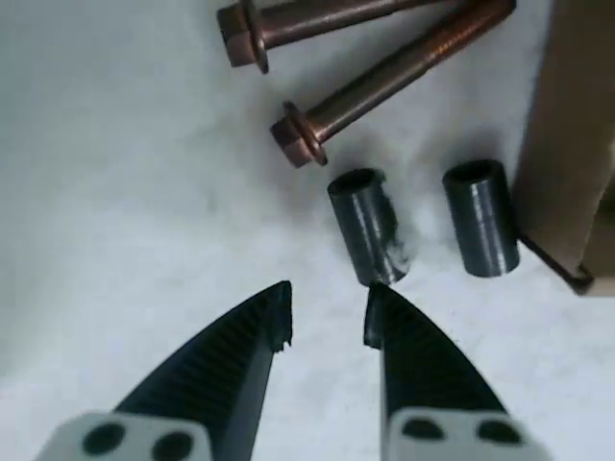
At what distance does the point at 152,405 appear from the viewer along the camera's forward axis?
82mm

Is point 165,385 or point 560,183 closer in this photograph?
point 165,385

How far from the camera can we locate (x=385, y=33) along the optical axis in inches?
4.95

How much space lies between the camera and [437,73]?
0.433 ft

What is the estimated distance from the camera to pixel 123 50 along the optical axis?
0.118 m

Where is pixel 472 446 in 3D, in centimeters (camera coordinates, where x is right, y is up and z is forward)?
(2.5, -3.5, 7.0)

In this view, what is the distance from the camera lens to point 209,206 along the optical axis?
137mm

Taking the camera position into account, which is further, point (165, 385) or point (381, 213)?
point (381, 213)

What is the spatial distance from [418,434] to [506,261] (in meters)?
0.084

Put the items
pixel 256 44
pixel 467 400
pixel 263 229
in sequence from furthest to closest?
pixel 263 229
pixel 256 44
pixel 467 400

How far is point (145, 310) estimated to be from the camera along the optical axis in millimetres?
147

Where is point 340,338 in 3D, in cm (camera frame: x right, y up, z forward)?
(0.8, -4.0, 16.3)

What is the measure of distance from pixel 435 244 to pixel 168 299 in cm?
9.4

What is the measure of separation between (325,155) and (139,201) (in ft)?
0.193

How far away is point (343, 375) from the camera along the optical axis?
169 mm

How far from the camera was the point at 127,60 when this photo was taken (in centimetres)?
11.9

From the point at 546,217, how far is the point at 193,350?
0.340 ft
